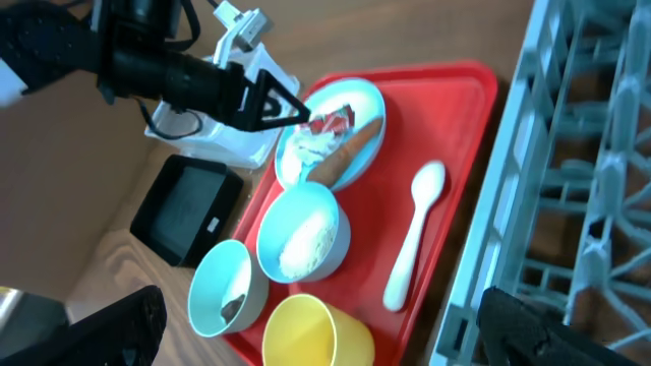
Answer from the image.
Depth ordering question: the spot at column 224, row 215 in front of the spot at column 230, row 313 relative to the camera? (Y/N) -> N.
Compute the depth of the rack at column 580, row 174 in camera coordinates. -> 25.0 centimetres.
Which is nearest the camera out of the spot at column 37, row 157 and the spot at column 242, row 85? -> The spot at column 242, row 85.
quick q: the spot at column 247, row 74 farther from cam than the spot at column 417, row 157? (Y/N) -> Y.
